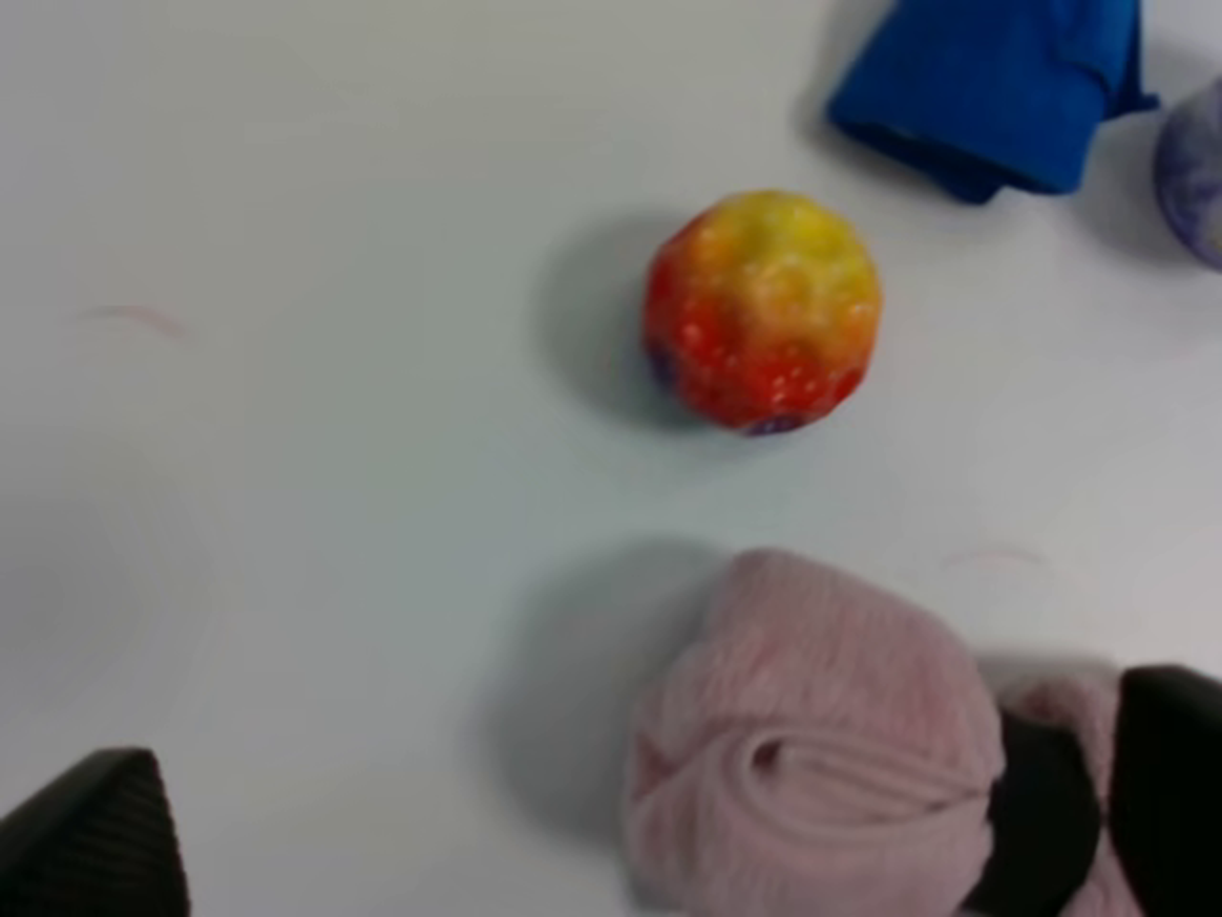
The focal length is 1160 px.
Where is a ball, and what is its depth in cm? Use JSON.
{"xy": [764, 310], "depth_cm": 31.8}
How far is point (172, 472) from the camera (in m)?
0.37
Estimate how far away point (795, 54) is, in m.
0.39
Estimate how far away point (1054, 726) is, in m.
0.32
